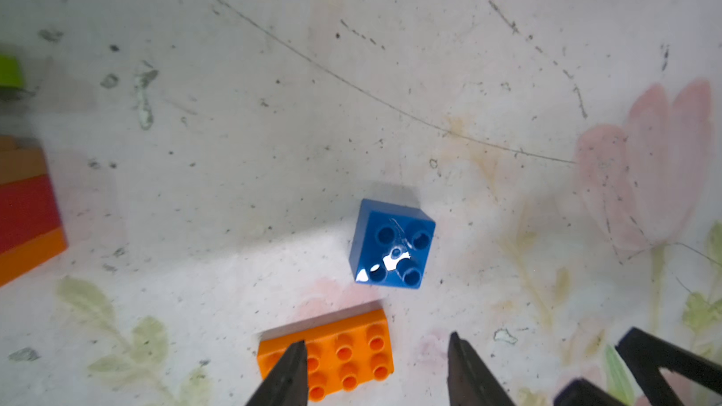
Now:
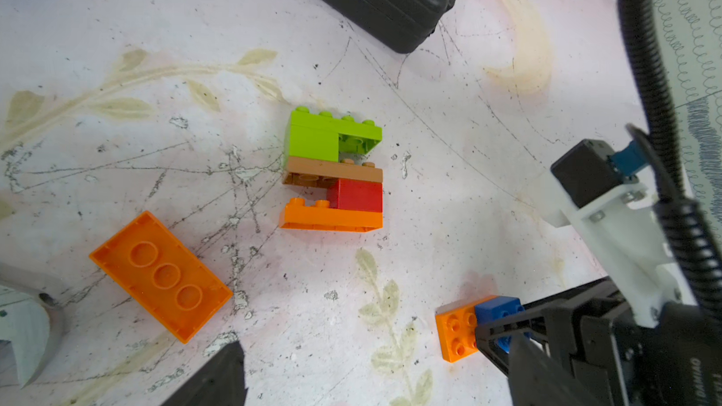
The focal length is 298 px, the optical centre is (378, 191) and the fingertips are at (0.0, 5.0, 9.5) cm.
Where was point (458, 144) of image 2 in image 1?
[294, 21]
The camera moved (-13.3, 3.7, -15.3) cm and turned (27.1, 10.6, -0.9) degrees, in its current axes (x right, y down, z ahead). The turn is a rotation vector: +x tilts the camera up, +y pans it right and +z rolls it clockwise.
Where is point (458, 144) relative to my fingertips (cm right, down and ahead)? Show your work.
Same point in image 1: (294, 21)
Lens distortion: small
Without the rotation = (294, 21) rotated by (-27.1, -10.6, 0.9) degrees = (248, 171)
Disparity in x = 248 - 458 = -210 px
Pixels from centre = 248 - 378 = -130 px
Depth = (focal length * move right - pixels from centre * move ahead) / disparity = (298 * (-13.3) - (-130) * (-15.3)) / (-210) = (-3963.4 - 1989) / (-210) = -5952.4 / (-210) = 28.3 cm
Right of the camera ~ 7.6 cm
Down from the camera ~ -4.2 cm
Offset = (right, down, depth) - fingertips = (7.6, -4.2, 28.3) - (0.0, 5.0, 9.5) = (7.6, -9.2, 18.8) cm
Between the fingers? no
